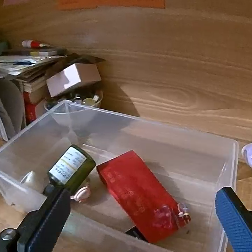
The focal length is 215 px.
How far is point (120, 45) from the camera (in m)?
0.346
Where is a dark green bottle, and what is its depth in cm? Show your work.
Pixel: (71, 169)
Edge pixels: (59, 158), (84, 179)
Size in the image = √((84 − 59)² + (179 − 158)²) = 33 px
True size ≈ 3.8 cm
Distance = focal length × true size / size in the image = 215 × 3.8 / 33 = 24.8 cm
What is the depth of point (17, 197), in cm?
21.0
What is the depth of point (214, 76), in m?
0.320
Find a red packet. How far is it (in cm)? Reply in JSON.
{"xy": [138, 196], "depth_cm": 23.5}
